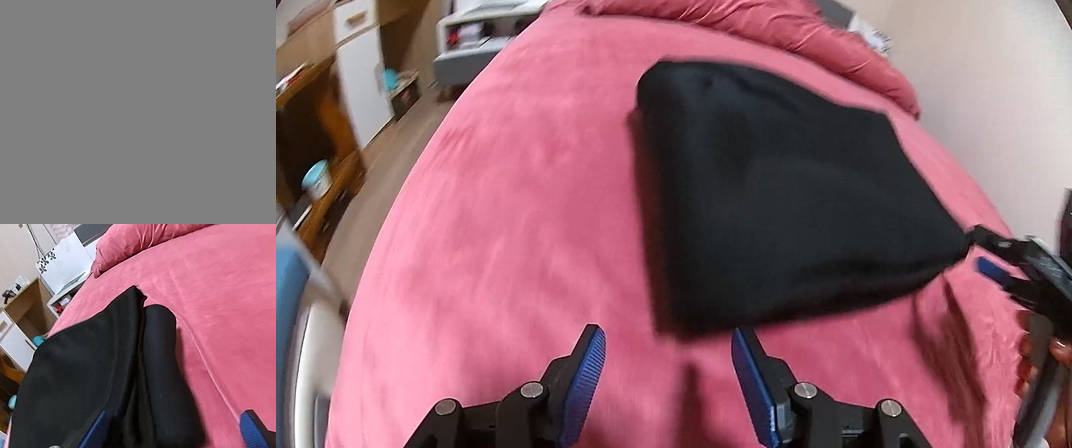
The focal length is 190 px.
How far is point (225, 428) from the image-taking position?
14.2cm

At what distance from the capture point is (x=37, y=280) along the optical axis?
187.4 cm

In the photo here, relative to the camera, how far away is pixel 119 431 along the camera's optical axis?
12.1cm

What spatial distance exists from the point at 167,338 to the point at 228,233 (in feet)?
2.021

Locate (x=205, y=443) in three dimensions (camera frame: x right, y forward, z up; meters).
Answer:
(0.057, 0.142, -0.094)

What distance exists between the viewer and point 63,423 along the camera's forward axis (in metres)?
0.173

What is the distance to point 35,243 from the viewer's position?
5.502ft

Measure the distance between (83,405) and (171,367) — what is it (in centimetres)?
9.2

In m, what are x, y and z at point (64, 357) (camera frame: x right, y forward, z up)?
(-0.100, 0.246, -0.026)

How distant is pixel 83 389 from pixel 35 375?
0.432ft

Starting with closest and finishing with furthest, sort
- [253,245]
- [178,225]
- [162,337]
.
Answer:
[162,337]
[253,245]
[178,225]

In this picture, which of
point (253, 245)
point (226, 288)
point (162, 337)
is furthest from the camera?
point (253, 245)

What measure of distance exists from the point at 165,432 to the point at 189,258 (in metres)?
0.508

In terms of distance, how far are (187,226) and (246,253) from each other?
1.820 ft

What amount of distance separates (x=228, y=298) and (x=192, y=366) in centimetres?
14.2

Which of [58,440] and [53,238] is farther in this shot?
[53,238]

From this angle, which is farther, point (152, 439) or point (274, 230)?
point (274, 230)

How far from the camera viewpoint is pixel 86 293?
0.822 m

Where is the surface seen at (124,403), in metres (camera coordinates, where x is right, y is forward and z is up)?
(-0.011, 0.137, -0.049)

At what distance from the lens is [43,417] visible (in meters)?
0.196

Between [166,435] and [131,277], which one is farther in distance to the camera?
[131,277]

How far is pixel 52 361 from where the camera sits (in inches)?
10.19

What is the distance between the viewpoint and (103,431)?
0.100m
